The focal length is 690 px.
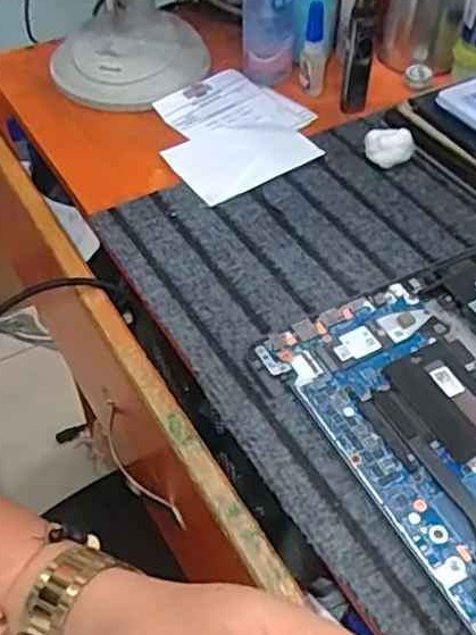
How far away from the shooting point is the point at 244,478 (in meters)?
0.469

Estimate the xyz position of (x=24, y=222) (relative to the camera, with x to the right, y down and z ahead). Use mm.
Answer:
(-388, -174, 1268)

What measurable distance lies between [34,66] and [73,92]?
0.053m

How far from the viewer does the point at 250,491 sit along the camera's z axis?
1.531 feet

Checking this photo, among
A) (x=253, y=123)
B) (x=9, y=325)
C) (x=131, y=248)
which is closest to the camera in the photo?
(x=131, y=248)

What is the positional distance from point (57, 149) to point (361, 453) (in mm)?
411

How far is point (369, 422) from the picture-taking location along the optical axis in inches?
16.17

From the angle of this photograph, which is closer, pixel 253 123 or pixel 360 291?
pixel 360 291

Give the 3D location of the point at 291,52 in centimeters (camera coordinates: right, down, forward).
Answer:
(5.2, -25.5, 66.6)

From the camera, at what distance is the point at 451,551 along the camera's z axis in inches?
14.20

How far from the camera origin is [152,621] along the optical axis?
22.7 centimetres

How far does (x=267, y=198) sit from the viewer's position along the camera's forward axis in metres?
0.560

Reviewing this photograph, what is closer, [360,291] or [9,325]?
[360,291]

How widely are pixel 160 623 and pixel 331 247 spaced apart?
0.350 meters

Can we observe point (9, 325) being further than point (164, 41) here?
Yes

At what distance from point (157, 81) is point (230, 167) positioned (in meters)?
0.142

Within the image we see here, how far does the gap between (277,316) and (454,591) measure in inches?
8.11

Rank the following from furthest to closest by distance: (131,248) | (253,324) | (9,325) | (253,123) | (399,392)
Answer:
(9,325), (253,123), (131,248), (253,324), (399,392)

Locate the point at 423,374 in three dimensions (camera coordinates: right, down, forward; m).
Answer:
(0.116, 0.036, 0.430)

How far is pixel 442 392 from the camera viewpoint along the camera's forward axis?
16.64 inches

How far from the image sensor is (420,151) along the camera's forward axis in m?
0.576

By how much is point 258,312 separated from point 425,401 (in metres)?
0.129

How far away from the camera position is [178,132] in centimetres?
63.0
